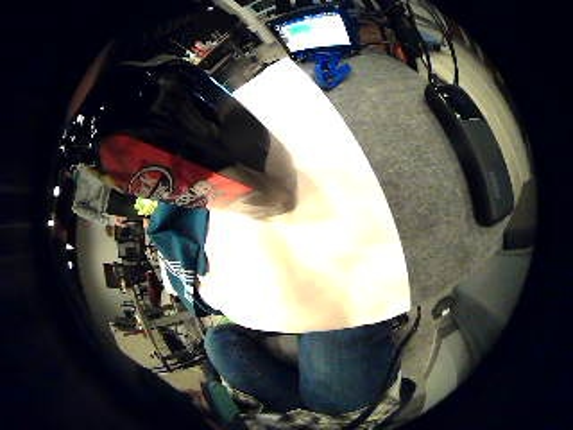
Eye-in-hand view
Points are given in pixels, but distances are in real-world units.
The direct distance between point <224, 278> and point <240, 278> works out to 3.4 centimetres.
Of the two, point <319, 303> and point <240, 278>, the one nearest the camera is point <319, 303>.
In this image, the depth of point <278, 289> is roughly 12.5 centimetres.
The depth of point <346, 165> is 11.2 centimetres.
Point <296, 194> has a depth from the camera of 13.0 centimetres.
